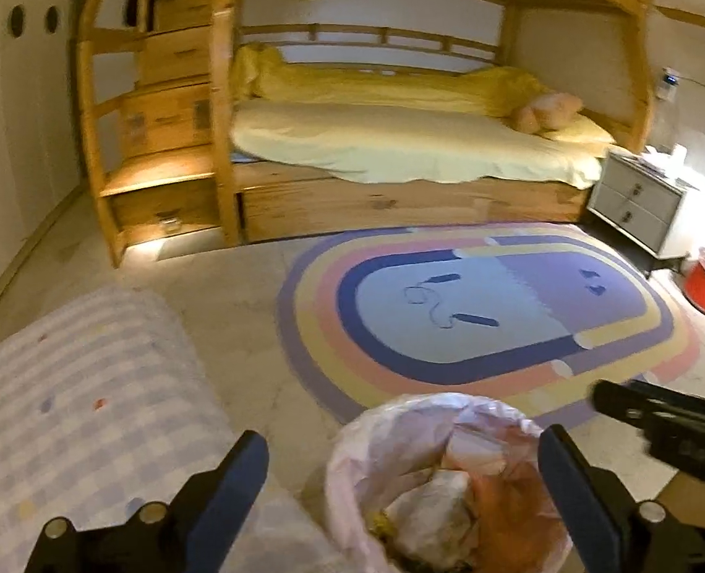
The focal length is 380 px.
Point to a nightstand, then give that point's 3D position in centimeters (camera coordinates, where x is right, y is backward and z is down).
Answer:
[639, 203], at (116.2, -122.9, -39.4)

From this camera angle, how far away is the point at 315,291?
1.072 metres

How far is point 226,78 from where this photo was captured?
0.966 metres

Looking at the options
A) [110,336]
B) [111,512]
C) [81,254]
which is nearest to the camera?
[111,512]

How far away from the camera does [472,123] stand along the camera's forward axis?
1.690m

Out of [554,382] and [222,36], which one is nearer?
[554,382]

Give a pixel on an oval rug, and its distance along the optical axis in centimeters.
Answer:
(484, 314), 100.5 centimeters

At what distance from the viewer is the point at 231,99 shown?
103.1 cm

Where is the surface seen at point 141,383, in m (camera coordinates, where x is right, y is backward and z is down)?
(-0.165, -0.255, 0.068)

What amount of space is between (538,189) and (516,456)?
4.397ft

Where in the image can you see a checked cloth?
(33, 413)

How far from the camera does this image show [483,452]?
0.436 meters

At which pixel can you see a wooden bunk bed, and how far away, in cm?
(404,166), 124.2 cm

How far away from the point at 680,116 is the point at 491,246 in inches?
49.61

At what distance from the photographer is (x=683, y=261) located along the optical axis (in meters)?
1.281

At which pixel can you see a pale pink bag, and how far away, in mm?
(379, 432), 400 mm

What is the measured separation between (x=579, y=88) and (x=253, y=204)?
1.995 meters

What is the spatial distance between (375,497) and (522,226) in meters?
1.381

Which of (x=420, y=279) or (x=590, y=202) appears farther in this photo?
(x=590, y=202)

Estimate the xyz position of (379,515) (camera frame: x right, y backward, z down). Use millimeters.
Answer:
(30, -457, 314)

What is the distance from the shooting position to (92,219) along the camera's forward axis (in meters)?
1.543

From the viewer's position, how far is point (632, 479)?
1.857 feet
